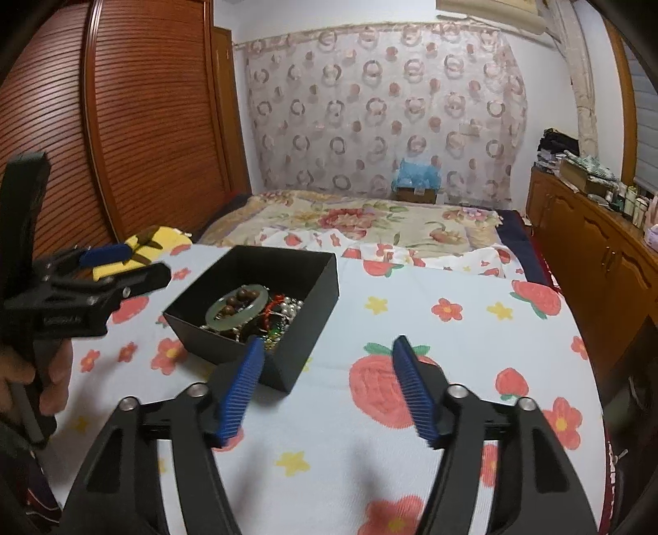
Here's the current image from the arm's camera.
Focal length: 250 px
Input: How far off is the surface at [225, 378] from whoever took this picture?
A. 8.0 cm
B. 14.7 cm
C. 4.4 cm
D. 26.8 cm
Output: A
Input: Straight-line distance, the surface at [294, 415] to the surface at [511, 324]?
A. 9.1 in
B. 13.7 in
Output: A
